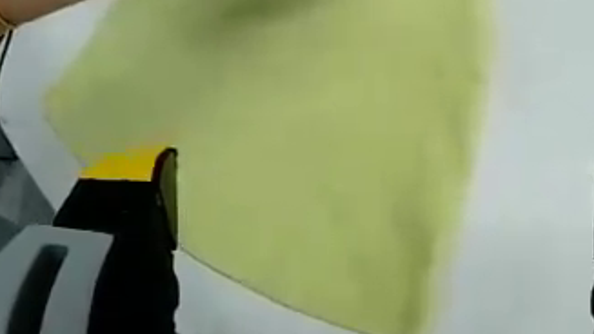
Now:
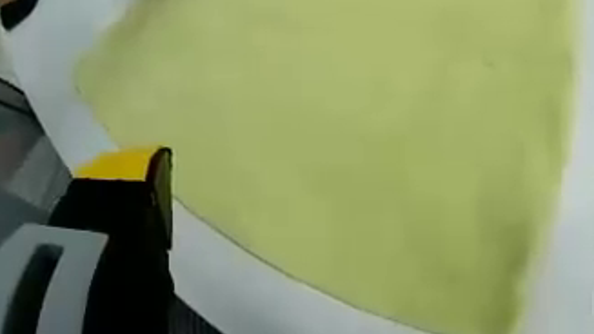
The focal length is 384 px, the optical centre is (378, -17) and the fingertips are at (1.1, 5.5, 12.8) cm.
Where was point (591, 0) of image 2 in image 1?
[504, 15]
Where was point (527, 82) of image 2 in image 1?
[435, 96]
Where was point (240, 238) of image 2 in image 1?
[186, 243]
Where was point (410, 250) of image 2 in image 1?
[328, 252]
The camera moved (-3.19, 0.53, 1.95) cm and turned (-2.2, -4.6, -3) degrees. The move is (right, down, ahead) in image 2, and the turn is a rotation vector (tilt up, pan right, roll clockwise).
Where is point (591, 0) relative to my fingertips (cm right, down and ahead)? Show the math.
Match in image 1: (504, 15)
Lens distortion: too large to triangulate
Depth by eye ≈ 20.6 cm
Right of the camera ≈ 12.8 cm
Down from the camera ≈ 1.0 cm
Offset = (right, down, depth) - fingertips = (12.8, 1.0, 20.6) - (1.1, 5.5, 12.8) = (11.7, -4.5, 7.8) cm
Is that point where the fingertips would close? no
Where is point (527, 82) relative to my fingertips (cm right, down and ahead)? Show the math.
Match in image 1: (435, 96)
Lens distortion: too large to triangulate
Depth by eye ≈ 18.2 cm
Right of the camera ≈ 7.6 cm
Down from the camera ≈ 5.1 cm
Offset = (right, down, depth) - fingertips = (7.6, 5.1, 18.2) - (1.1, 5.5, 12.8) = (6.5, -0.4, 5.4) cm
Is that point where the fingertips would close? no
